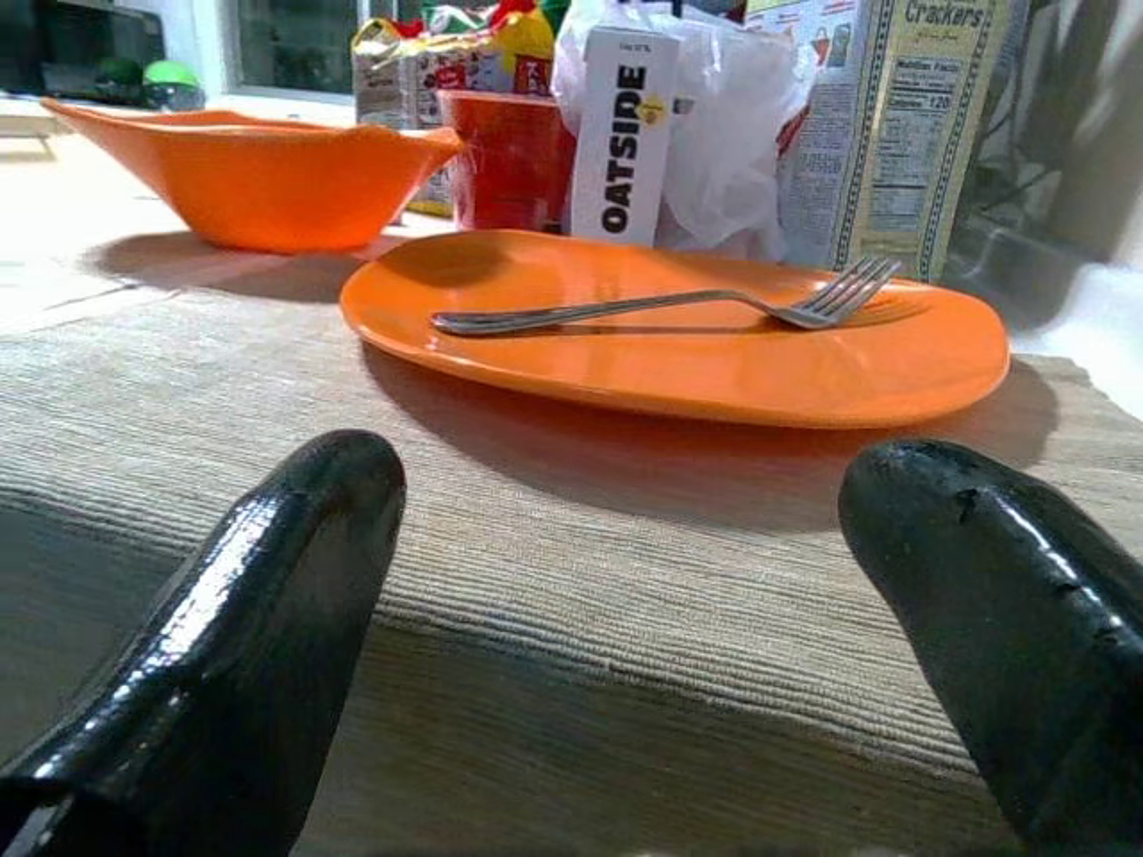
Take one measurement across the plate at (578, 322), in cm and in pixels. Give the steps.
Actual size ≈ 20.7 cm
Endpoints: (342, 293), (1006, 376)
Apparent size = √((1006 − 342)² + (376 − 293)²) = 669 px
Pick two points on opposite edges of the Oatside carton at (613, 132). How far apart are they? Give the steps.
Actual size ≈ 4.6 cm
Endpoints: (581, 128), (668, 139)
Apparent size = √((668 − 581)² + (139 − 128)²) = 88 px
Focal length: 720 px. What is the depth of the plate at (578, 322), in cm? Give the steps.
Depth = focal length × actual size ÷ apparent size = 720 × 20.7 ÷ 669 = 22.3 cm
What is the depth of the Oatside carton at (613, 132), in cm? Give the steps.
Depth = focal length × actual size ÷ apparent size = 720 × 4.6 ÷ 88 = 37.6 cm
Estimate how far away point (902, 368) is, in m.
0.23
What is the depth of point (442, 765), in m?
0.12
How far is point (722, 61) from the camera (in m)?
0.36
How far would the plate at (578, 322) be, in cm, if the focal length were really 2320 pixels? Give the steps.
Depth = focal length × actual size ÷ apparent size = 2320 × 20.7 ÷ 669 = 71.8 cm
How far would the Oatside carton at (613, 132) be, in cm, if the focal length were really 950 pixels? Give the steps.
Depth = focal length × actual size ÷ apparent size = 950 × 4.6 ÷ 88 = 49.7 cm
